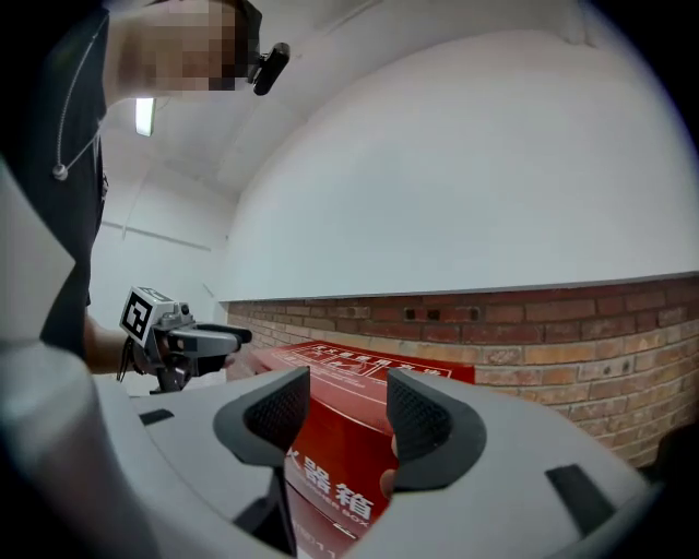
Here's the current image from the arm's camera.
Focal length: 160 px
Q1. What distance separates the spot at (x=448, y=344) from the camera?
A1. Looks like 43.7 centimetres.

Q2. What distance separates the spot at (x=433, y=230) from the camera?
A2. Looks like 39.1 centimetres.

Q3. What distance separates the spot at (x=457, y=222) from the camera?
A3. Looks like 35.4 centimetres.

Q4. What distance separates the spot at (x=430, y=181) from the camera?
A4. Looks like 41.0 centimetres.

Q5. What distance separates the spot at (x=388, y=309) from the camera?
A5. Looks like 58.3 centimetres.

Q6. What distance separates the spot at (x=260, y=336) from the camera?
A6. Looks like 119.9 centimetres.

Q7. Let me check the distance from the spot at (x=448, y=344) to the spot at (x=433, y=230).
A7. About 33.4 centimetres.

